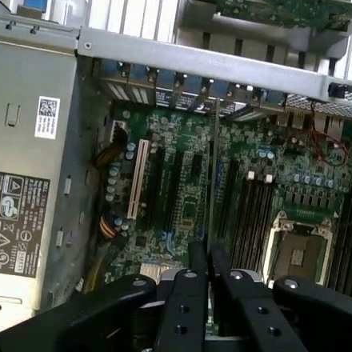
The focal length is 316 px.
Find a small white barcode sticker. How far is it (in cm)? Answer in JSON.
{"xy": [50, 117], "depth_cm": 19.7}
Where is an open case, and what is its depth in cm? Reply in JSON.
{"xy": [245, 65], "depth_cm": 20.2}
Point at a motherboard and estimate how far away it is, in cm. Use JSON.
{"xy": [165, 132], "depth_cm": 35.3}
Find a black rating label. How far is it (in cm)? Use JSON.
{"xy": [1, 223], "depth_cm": 19.7}
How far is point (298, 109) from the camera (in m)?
0.325
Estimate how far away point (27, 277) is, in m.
0.201
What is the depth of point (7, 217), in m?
0.197
